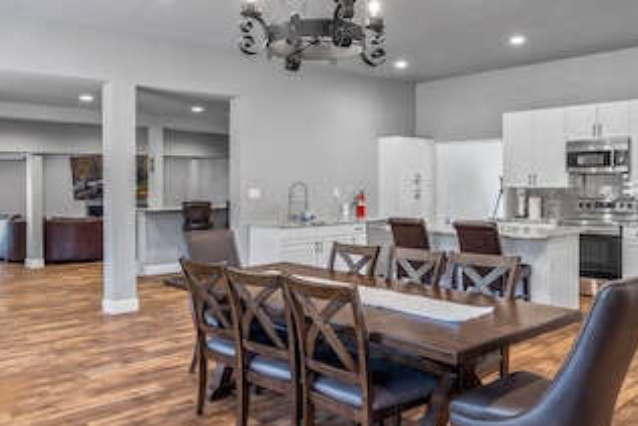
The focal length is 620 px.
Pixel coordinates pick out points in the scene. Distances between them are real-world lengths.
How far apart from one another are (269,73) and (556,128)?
3.34m

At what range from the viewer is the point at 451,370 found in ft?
8.12

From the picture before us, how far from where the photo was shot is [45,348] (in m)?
4.84

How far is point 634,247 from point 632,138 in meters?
1.14

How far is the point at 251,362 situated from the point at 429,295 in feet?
3.09

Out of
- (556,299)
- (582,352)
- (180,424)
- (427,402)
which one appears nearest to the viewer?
(582,352)

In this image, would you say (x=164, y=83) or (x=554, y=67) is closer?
(x=164, y=83)

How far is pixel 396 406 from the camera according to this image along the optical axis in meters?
2.49

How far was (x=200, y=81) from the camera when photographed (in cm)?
645

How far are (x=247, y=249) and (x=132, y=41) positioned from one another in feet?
8.25

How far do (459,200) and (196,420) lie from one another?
226 inches

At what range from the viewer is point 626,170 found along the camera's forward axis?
21.2ft

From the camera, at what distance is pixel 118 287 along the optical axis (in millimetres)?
5982

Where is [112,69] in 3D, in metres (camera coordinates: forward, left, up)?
(5.87, 1.99, 1.38)

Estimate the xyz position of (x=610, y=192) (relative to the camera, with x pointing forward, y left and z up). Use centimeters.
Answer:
(684, -325, 23)

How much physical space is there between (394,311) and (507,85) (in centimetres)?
582

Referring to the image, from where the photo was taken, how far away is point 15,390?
3.85 m

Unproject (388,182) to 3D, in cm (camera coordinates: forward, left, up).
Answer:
(820, -93, 41)

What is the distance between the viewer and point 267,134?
278 inches

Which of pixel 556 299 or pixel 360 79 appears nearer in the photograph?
pixel 556 299

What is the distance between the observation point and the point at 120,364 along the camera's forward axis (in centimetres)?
438

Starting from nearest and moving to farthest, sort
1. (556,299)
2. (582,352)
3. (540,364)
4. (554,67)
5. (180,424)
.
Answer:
(582,352) < (180,424) < (540,364) < (556,299) < (554,67)

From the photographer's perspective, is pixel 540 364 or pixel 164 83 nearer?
pixel 540 364
